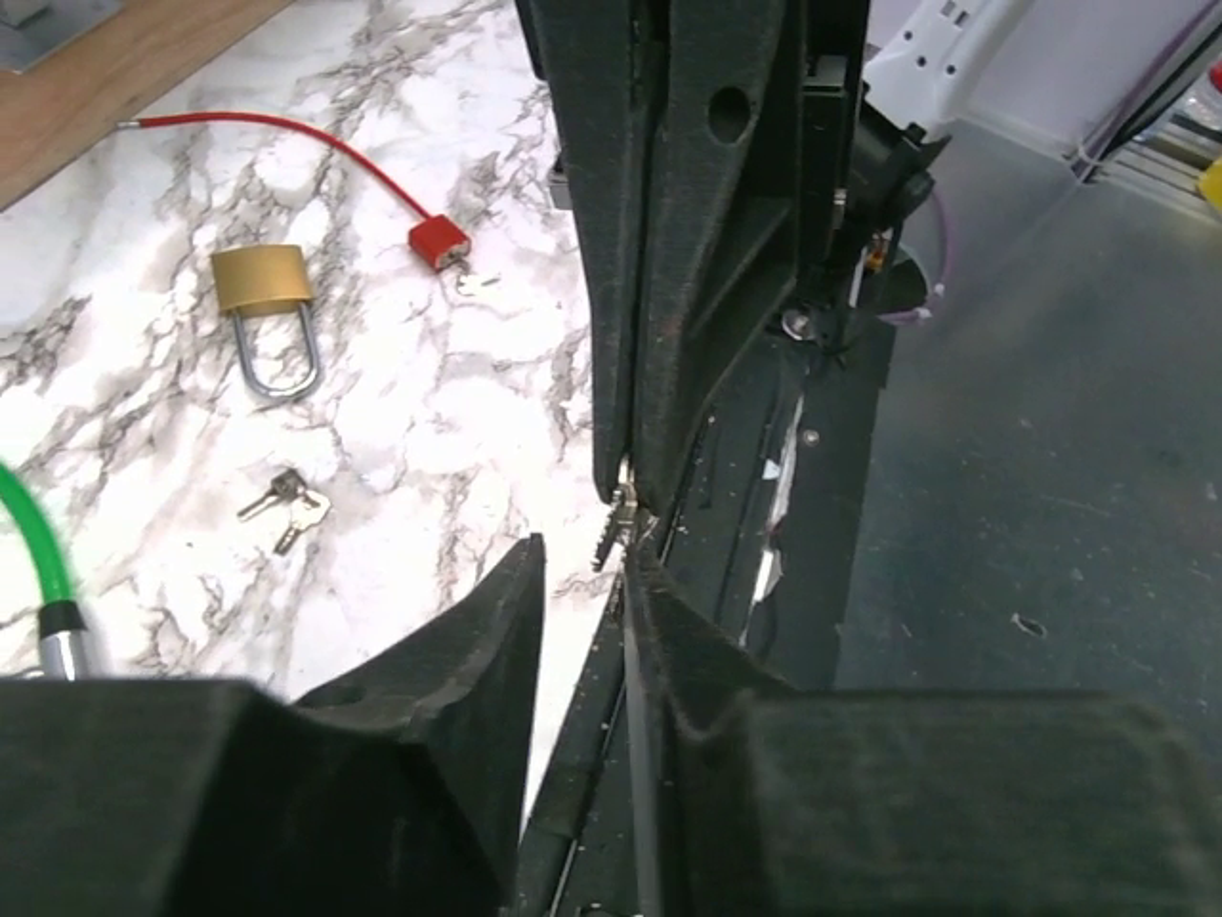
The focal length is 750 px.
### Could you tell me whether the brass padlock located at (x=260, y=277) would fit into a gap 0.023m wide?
No

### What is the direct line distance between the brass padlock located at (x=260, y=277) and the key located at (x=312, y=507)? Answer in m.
Roughly 0.160m.

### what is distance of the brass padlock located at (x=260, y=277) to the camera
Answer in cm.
48.3cm.

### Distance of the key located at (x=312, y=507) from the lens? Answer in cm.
Roughly 44.3cm from the viewpoint.

